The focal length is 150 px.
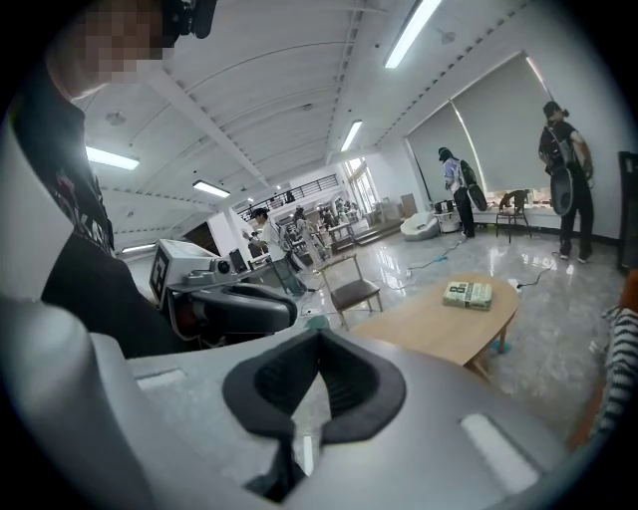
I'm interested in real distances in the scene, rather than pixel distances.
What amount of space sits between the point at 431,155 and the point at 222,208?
6070 mm

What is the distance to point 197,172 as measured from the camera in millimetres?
2246

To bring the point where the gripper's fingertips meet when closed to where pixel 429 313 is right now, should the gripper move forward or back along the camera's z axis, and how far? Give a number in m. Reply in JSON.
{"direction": "forward", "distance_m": 0.558}

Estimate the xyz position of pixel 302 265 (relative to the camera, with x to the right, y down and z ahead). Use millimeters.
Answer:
(-289, 209, 2557)

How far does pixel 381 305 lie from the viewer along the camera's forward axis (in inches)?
48.37

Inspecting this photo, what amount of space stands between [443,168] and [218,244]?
685.9 cm

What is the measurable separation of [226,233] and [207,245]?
1.027m

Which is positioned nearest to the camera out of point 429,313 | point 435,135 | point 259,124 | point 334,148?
point 429,313

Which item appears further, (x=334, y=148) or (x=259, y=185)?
(x=259, y=185)

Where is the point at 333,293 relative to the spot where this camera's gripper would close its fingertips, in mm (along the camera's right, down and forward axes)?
(141, 333, 1307)

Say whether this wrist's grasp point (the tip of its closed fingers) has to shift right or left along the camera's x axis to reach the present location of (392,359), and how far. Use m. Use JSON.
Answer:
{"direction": "right", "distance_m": 0.044}

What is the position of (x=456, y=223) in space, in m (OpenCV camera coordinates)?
(2.937, -0.639, 2.552)

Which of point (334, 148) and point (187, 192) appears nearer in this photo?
point (187, 192)

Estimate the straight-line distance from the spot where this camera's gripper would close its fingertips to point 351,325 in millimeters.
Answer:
1576

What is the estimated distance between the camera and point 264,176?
3.879 metres

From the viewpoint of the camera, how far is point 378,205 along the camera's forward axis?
199.52 inches

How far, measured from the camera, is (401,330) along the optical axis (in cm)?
65.4

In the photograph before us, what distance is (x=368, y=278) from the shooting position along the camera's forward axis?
239.4 cm

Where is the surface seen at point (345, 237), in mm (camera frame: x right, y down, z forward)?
(822, -499, 4708)

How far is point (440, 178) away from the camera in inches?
116.12

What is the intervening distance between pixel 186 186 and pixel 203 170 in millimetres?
617

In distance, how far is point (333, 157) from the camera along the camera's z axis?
4.150 meters

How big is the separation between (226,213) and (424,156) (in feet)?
19.415

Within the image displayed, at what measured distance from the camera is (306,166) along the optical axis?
415.2cm

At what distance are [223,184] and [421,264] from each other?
455.5 cm

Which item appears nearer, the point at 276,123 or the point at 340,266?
the point at 276,123

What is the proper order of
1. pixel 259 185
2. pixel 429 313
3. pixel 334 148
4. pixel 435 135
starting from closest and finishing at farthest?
pixel 429 313 → pixel 435 135 → pixel 334 148 → pixel 259 185
